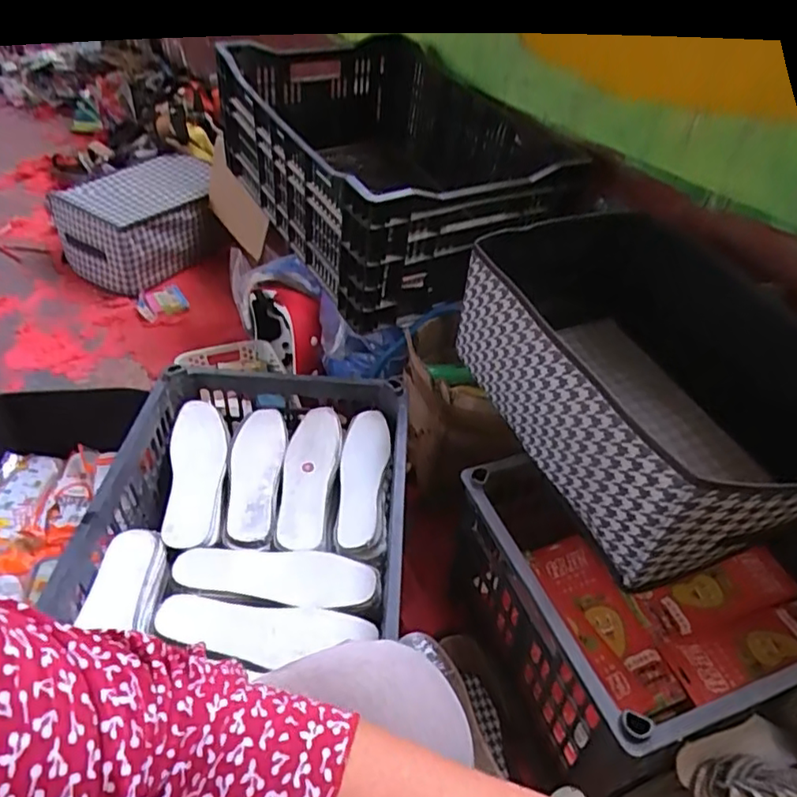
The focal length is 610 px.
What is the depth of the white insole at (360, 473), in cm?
78.0
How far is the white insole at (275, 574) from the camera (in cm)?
67.8
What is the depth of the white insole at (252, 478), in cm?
78.4
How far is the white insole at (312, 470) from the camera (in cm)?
79.2
